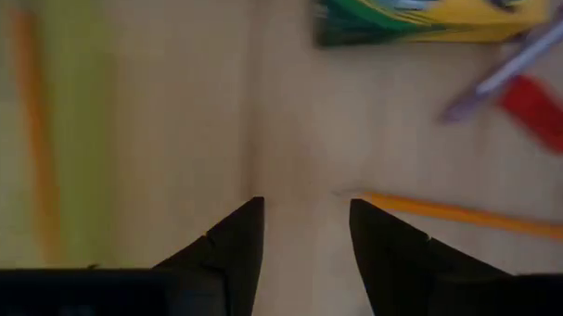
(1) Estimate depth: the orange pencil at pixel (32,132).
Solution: The depth is 5.6 inches.
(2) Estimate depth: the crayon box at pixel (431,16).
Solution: The depth is 5.5 inches.
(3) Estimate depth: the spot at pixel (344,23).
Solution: The depth is 5.4 inches.
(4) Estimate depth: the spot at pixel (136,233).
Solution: The depth is 5.9 inches.
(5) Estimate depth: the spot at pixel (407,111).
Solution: The depth is 6.4 inches.
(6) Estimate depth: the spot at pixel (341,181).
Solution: The depth is 6.3 inches.
